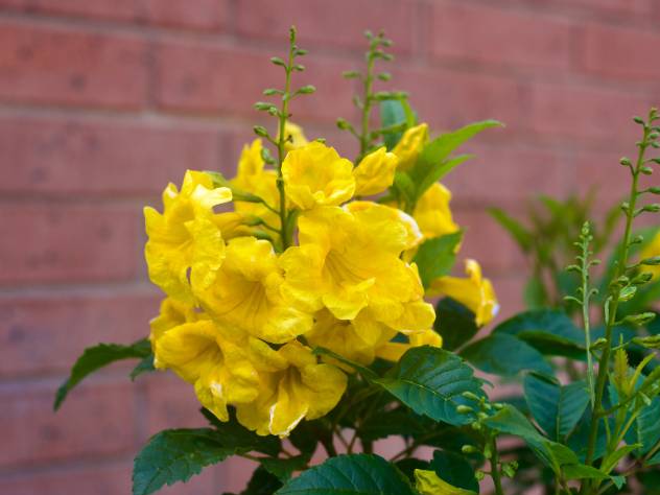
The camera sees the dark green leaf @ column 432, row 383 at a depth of 51.8 centimeters.
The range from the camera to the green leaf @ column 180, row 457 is 52.4 centimeters.
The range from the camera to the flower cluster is 50.5 centimeters.
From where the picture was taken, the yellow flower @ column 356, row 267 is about 52.1 centimeters away.
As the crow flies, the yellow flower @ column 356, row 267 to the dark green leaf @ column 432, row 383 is 5.2 centimeters.
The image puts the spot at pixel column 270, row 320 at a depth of 50.4 centimeters.
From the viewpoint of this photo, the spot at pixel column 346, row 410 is 56.8 centimeters away.
